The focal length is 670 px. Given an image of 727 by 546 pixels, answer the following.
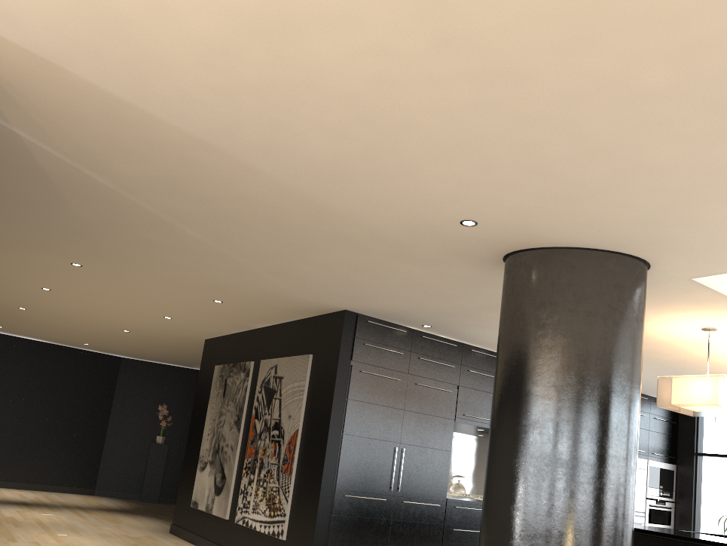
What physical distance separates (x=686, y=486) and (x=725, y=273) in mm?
6181

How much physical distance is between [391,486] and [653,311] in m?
2.98

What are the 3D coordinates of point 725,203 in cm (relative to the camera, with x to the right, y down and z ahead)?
(177, -33, 332)

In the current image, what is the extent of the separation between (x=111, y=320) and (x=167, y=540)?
10.0 ft

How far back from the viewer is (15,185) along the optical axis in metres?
4.39

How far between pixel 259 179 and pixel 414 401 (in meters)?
3.76

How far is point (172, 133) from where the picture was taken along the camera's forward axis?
3.36m

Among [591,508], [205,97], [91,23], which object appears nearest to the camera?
[91,23]

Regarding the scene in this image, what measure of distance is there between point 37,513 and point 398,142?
27.9 feet

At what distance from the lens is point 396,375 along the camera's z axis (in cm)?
677

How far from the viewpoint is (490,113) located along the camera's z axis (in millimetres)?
2817

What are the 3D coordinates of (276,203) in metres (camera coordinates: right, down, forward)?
(-0.53, -0.42, 4.10)

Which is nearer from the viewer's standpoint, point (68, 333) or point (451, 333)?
point (451, 333)

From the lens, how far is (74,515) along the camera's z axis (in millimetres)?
9284

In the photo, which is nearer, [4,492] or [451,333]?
[451,333]

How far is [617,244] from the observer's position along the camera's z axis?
4015 millimetres

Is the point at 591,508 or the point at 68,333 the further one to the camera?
the point at 68,333

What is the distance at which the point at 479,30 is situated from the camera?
2.33 m

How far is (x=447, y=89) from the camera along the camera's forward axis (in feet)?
8.83

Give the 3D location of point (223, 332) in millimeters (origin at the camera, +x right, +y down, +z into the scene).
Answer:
(-1878, 802, 8854)

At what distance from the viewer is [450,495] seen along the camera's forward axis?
7804mm

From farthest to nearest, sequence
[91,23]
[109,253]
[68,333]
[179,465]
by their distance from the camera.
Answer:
[179,465]
[68,333]
[109,253]
[91,23]

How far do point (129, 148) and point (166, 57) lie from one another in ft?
3.32
